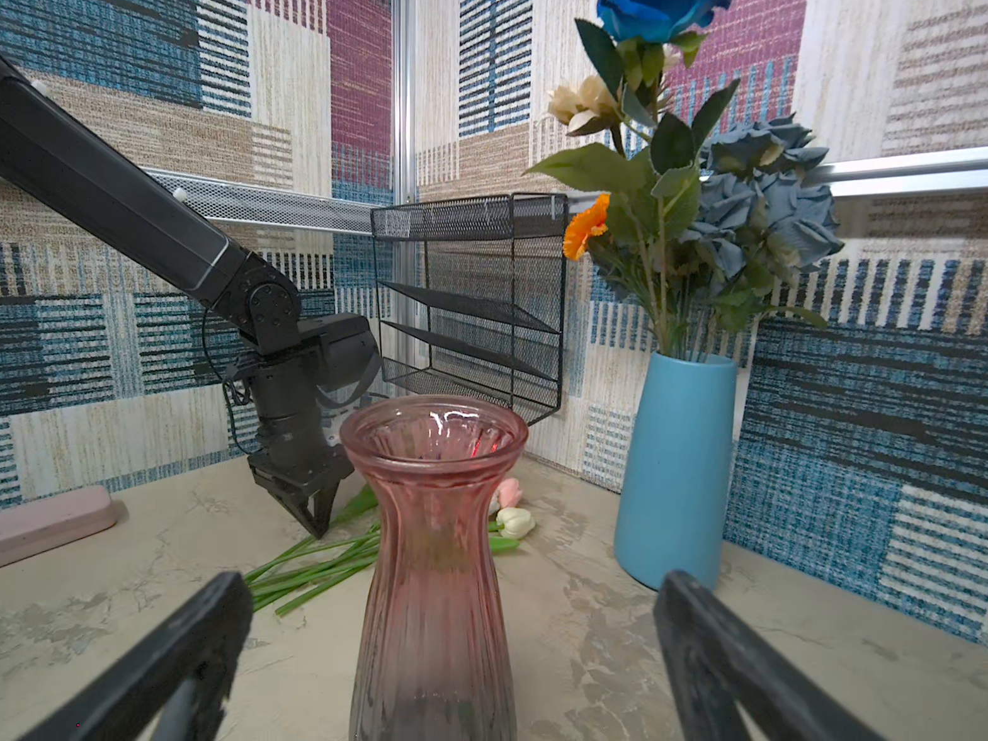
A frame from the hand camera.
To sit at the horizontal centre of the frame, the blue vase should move left.
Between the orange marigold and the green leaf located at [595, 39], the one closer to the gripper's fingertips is the green leaf.
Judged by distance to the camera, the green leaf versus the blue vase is closer.
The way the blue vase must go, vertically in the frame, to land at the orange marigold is up.
